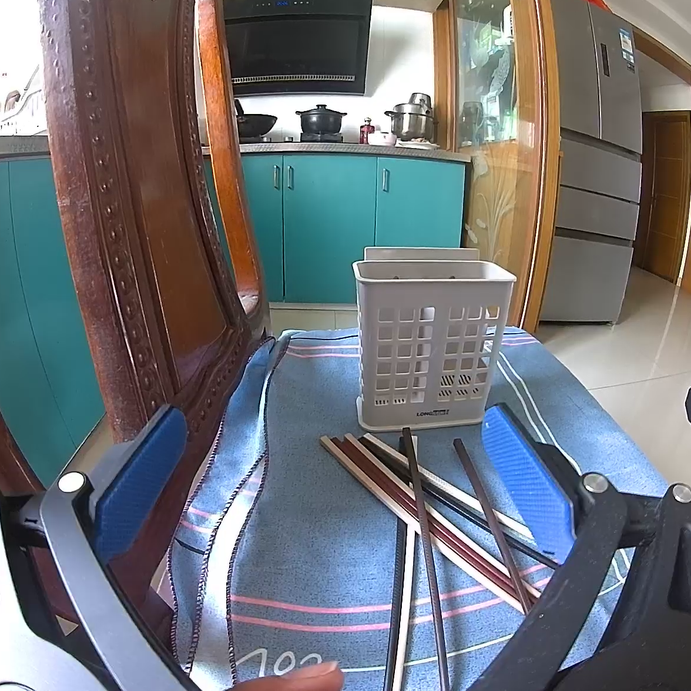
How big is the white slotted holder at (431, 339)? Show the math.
Physical span ≈ 18.4 cm
Opposite edges: (433, 247), (438, 428)
Span in the image = √((438 - 433)² + (428 - 247)²) = 181 px
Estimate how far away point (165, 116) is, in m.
0.230
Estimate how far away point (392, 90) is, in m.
1.844
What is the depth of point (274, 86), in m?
1.755
